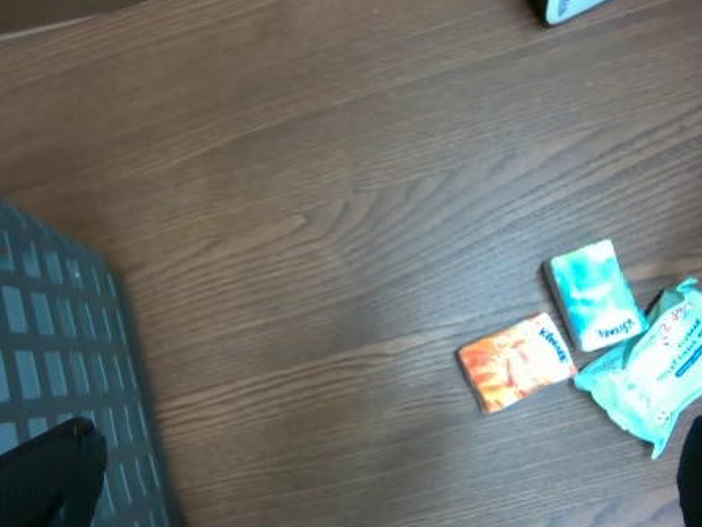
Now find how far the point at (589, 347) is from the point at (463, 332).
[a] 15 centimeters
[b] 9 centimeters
b

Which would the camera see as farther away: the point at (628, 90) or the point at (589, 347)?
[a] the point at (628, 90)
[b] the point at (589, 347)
a

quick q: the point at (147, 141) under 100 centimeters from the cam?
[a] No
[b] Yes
b

